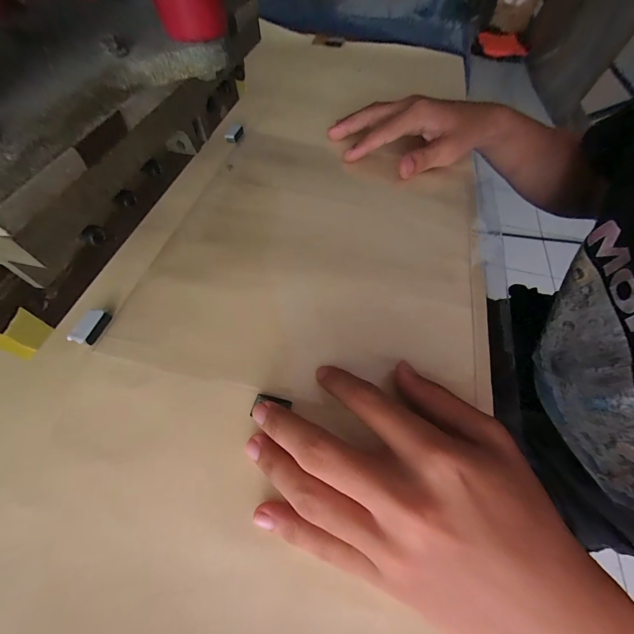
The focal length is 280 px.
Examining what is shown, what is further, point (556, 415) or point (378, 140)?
point (556, 415)

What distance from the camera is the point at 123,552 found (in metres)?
0.137

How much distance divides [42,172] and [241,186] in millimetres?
192

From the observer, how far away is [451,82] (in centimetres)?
50.6

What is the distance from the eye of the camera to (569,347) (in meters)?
0.303

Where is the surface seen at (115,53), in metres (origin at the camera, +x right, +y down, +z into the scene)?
(-0.092, -0.120, 0.129)

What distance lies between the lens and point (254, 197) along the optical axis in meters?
0.274

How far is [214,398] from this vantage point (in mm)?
175

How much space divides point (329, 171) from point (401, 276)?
0.508ft

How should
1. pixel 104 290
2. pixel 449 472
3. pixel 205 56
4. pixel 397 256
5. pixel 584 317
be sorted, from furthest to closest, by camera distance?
pixel 584 317
pixel 397 256
pixel 104 290
pixel 205 56
pixel 449 472

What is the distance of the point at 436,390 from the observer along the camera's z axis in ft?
0.547

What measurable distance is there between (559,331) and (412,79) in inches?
18.12

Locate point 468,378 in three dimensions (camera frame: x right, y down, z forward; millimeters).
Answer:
(102, 42, 191)

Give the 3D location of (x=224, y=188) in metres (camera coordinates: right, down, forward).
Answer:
(-0.090, -0.126, 0.277)

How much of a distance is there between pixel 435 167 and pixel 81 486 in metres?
0.384

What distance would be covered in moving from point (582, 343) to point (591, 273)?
0.070 meters

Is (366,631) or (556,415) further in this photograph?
(556,415)

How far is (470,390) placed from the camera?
0.616 ft

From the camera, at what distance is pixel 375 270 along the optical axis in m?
0.238

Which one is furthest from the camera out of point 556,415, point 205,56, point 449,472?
point 556,415

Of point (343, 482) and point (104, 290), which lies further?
point (104, 290)

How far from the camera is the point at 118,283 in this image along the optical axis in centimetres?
21.1

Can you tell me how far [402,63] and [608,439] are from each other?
575mm
